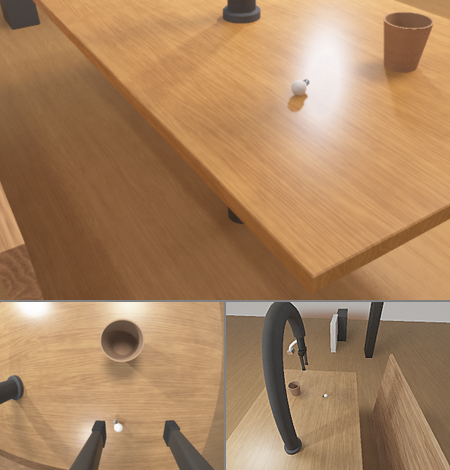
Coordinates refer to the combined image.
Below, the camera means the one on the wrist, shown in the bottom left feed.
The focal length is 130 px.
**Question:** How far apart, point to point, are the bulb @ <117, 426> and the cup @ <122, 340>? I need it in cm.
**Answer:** 23.5 cm.

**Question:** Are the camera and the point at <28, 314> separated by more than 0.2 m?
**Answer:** Yes.

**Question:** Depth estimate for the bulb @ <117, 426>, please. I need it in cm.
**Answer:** 34.7 cm.

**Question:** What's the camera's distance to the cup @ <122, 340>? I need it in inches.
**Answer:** 12.4 in.

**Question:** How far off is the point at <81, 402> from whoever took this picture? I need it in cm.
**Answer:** 36.8 cm.

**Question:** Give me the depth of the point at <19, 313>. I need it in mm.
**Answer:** 328 mm.

